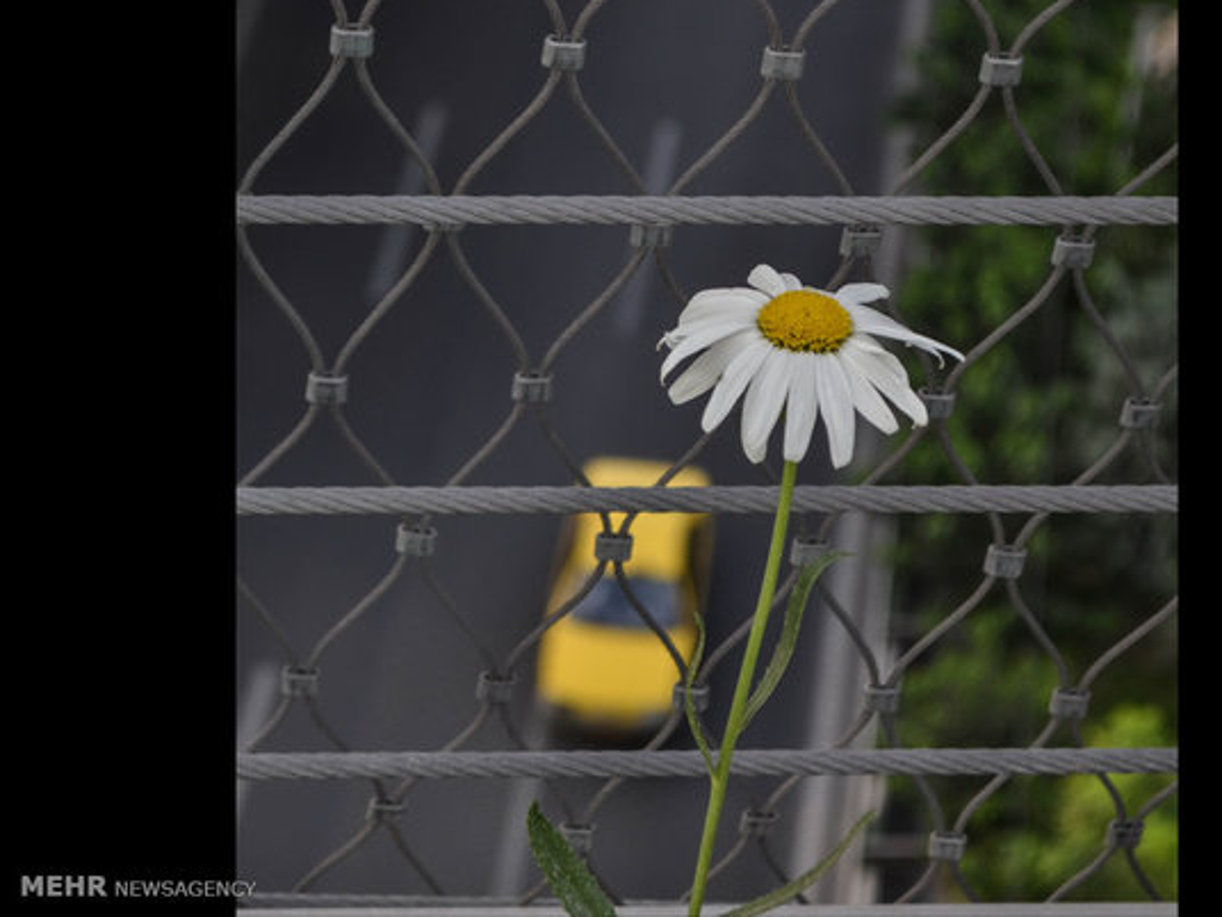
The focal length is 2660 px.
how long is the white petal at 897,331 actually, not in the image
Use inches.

1.0 inches

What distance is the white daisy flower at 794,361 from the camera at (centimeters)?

53.8 centimeters

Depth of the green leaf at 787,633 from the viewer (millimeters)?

567 millimeters

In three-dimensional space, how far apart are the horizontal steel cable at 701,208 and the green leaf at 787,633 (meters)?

0.105 meters

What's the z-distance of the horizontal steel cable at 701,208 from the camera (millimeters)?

609 millimeters

